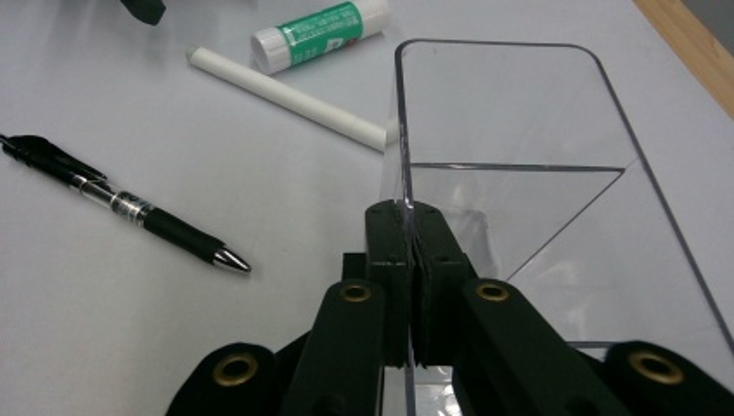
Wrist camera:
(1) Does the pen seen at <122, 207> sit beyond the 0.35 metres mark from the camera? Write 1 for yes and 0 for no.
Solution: 0
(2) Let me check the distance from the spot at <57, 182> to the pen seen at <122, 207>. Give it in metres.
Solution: About 0.043 metres.
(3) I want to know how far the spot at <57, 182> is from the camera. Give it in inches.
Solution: About 7.3 inches.
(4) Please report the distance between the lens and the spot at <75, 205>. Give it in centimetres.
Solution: About 18.1 centimetres.
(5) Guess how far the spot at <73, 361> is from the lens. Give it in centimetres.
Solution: About 14.8 centimetres.
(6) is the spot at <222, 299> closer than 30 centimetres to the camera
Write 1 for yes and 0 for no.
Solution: 1
